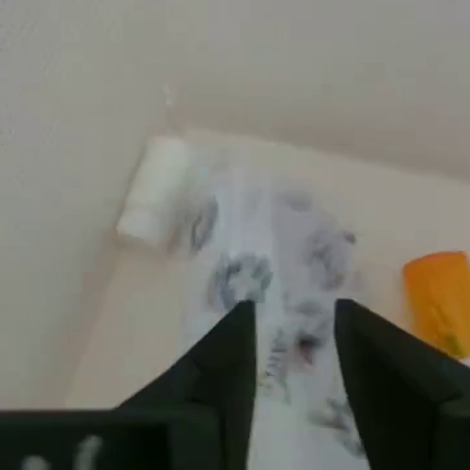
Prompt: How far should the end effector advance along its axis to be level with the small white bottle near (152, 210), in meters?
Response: Still 0.163 meters.

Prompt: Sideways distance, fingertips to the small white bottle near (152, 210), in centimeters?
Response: Best guess: 7.5 centimeters left.

